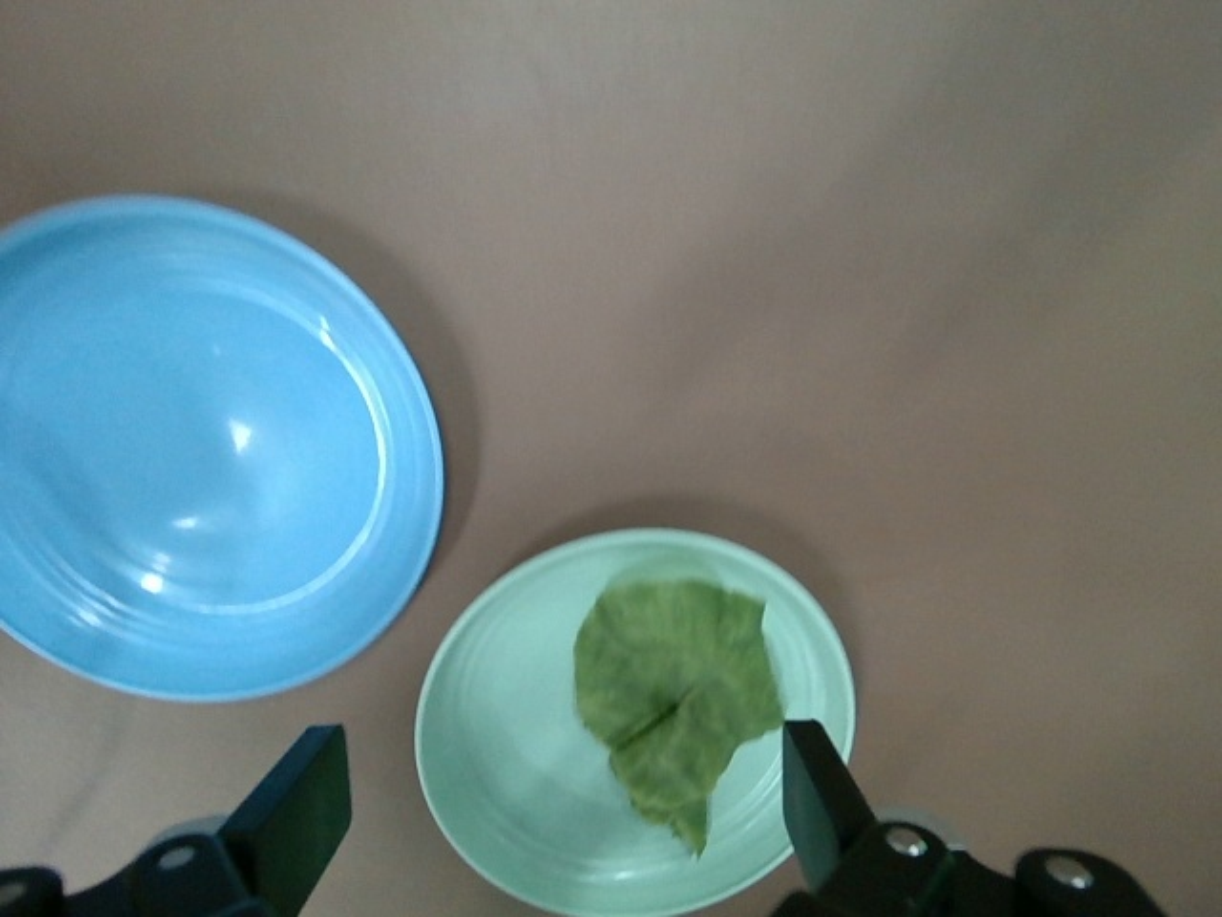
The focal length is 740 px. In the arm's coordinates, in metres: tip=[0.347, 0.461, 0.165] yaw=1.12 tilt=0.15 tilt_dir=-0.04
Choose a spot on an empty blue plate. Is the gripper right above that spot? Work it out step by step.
Empty blue plate: at (193, 459)
Going straight down, the gripper lands at: (562, 500)
Gap right in the picture ~ -0.148 m
Gap up in the picture ~ 0.027 m
Picture right, in the arm's axes = (cos(yaw), sin(yaw)) = (cos(1.12), sin(1.12)) = (0.436, 0.900)
Picture up, in the arm's axes = (-sin(yaw), cos(yaw)) = (-0.900, 0.436)
Move = gap right * picture right + gap up * picture up = -0.148 * (0.436, 0.900) + 0.027 * (-0.900, 0.436) = (-0.089, -0.121) m
Target = tip + move = (0.347, 0.461) + (-0.089, -0.121) = (0.258, 0.340) m
Length of the move = sqrt((-0.089)**2 + (-0.121)**2) = 0.150 m
Lined up (within 0.02 m)? 0.150 >= 0.02, so no
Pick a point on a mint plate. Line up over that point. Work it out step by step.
Mint plate: at (497, 784)
Going straight down, the gripper lands at: (562, 500)
Gap right in the picture ~ -0.036 m
Gap up in the picture ~ -0.137 m
Picture right, in the arm's axes = (cos(yaw), sin(yaw)) = (cos(1.12), sin(1.12)) = (0.436, 0.900)
Picture up, in the arm's axes = (-sin(yaw), cos(yaw)) = (-0.900, 0.436)
Move = gap right * picture right + gap up * picture up = -0.036 * (0.436, 0.900) + (-0.137) * (-0.900, 0.436) = (0.108, -0.092) m
Target = tip + move = (0.347, 0.461) + (0.108, -0.092) = (0.455, 0.369) m
Length of the move = sqrt(0.108**2 + (-0.092)**2) = 0.142 m
Lined up already (within 0.02 m)? 0.142 >= 0.02, so no
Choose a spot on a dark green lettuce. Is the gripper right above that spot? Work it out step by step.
Dark green lettuce: at (671, 700)
Going straight down, the gripper lands at: (562, 500)
Gap right in the picture ~ 0.047 m
Gap up in the picture ~ -0.092 m
Picture right, in the arm's axes = (cos(yaw), sin(yaw)) = (cos(1.12), sin(1.12)) = (0.436, 0.900)
Picture up, in the arm's axes = (-sin(yaw), cos(yaw)) = (-0.900, 0.436)
Move = gap right * picture right + gap up * picture up = 0.047 * (0.436, 0.900) + (-0.092) * (-0.900, 0.436) = (0.103, 0.002) m
Target = tip + move = (0.347, 0.461) + (0.103, 0.002) = (0.450, 0.463) m
Length of the move = sqrt(0.103**2 + 0.002**2) = 0.103 m
Lined up (within 0.02 m)? 0.103 >= 0.02, so no
